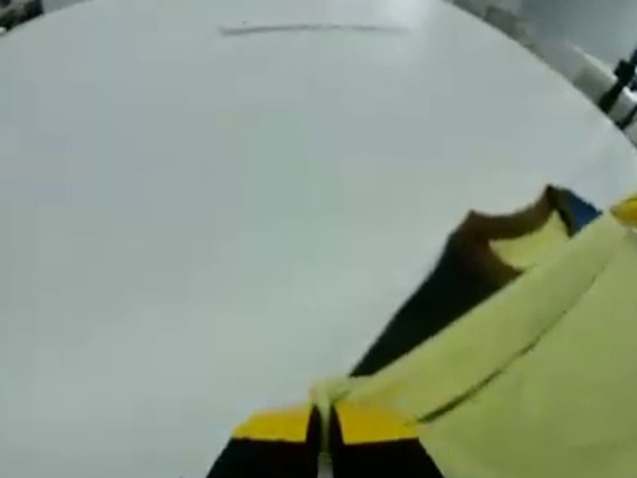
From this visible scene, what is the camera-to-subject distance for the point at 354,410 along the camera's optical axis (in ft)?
0.328

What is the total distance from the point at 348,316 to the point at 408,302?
31 mm

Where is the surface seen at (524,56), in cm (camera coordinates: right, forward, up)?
(45.5, 55.4, 42.0)

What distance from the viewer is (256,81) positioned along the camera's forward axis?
0.259 meters

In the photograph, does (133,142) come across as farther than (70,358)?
Yes

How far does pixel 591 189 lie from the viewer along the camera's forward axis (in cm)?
26.4

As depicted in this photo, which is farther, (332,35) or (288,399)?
(332,35)

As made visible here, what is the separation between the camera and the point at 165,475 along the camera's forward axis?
0.092 m

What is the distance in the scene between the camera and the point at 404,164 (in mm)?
216

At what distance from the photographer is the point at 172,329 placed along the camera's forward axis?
0.424 feet

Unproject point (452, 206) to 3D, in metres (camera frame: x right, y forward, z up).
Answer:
(0.085, 0.199, 0.022)

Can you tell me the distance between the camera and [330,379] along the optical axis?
4.85 inches

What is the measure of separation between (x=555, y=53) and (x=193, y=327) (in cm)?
516.5

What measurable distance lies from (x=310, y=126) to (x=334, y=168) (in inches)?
1.80

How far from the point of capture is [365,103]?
0.848ft

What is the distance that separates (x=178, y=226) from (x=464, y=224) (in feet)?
0.513

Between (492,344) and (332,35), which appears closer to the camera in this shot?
(492,344)
